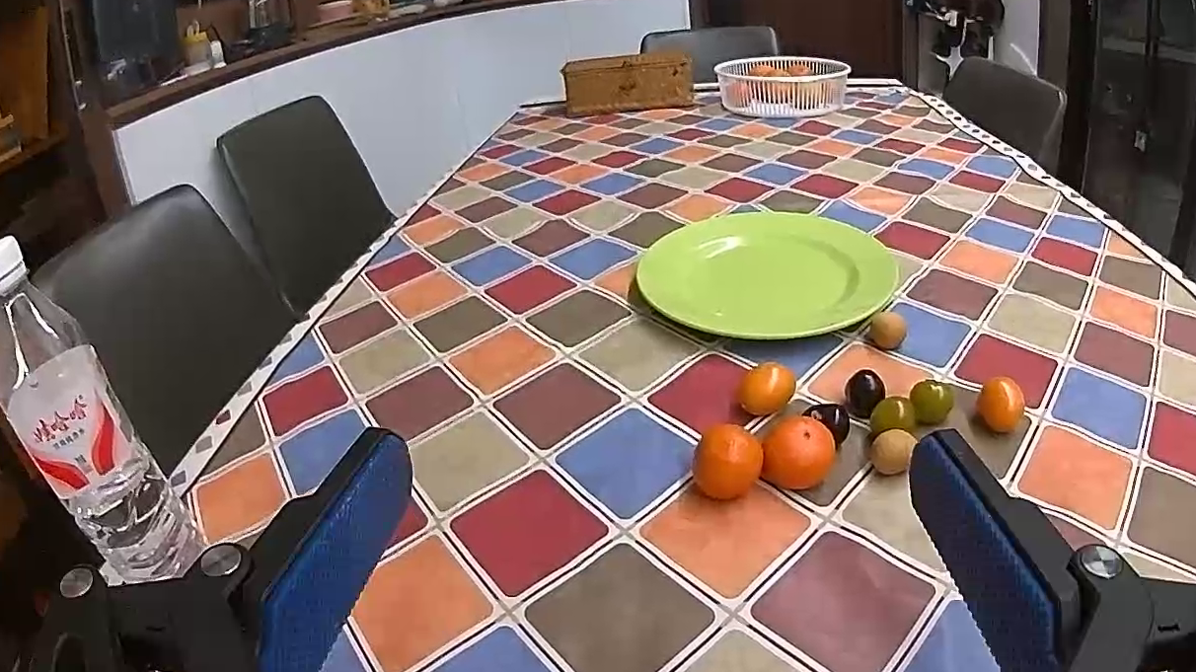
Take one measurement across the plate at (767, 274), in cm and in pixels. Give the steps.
Physical size ~ 21.7 cm
Edge pixels: (634, 275), (902, 275)
Apparent size = 902 - 634 = 268 px
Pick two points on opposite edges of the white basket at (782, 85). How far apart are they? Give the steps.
Physical size ~ 23.6 cm
Edge pixels: (716, 86), (847, 86)
Apparent size = 847 - 716 = 131 px
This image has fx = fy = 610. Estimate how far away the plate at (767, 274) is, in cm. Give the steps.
Depth = focal length * physical size / apparent size = 610 * 21.7 / 268 = 49.4 cm
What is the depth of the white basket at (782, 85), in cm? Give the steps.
Depth = focal length * physical size / apparent size = 610 * 23.6 / 131 = 109.9 cm
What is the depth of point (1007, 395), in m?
0.309
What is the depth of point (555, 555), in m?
0.274
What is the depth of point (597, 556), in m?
0.274
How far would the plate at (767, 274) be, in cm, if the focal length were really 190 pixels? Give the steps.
Depth = focal length * physical size / apparent size = 190 * 21.7 / 268 = 15.4 cm
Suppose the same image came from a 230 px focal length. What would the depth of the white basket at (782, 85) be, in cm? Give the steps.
Depth = focal length * physical size / apparent size = 230 * 23.6 / 131 = 41.4 cm
